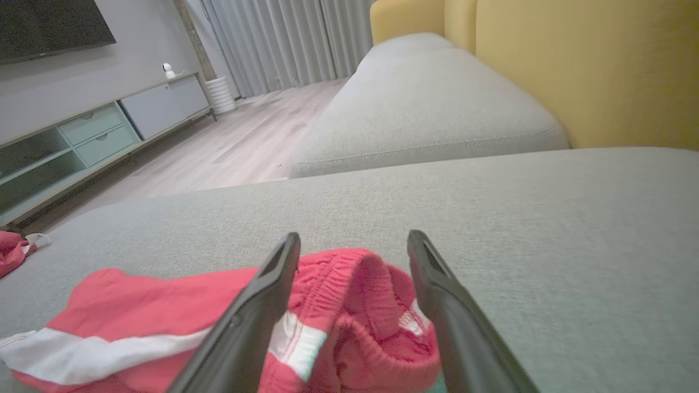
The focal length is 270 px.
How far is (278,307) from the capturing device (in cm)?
8.4

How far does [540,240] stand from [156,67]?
3.422 meters

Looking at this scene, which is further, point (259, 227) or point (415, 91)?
point (415, 91)

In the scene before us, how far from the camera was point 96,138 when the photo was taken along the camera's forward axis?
1745 mm

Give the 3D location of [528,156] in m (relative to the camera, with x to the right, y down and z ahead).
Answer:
(0.221, -0.077, 0.329)

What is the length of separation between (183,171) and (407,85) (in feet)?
5.254

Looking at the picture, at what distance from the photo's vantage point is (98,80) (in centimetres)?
204.8

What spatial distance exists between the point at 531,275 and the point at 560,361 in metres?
0.059

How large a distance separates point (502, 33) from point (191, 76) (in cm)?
275.2

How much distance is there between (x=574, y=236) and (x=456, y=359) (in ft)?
0.668

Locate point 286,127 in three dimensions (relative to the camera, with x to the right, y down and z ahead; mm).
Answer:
(-486, -699, 2067)

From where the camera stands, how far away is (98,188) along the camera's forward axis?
1892 mm

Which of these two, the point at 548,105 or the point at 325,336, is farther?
the point at 548,105

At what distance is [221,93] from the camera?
2960 millimetres

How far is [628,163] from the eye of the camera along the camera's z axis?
0.906 ft

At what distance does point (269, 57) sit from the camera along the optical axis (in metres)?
3.419

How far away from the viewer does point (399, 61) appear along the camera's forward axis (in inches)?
43.58

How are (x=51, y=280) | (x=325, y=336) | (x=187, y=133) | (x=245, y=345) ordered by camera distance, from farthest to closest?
(x=187, y=133) > (x=51, y=280) > (x=325, y=336) > (x=245, y=345)

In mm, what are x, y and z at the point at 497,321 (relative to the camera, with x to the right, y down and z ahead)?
(90, 63, 163)

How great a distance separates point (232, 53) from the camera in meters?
3.466

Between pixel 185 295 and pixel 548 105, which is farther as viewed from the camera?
pixel 548 105

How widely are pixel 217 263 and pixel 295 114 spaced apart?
7.532 feet

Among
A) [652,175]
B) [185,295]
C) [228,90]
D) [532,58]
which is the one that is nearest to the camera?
[185,295]
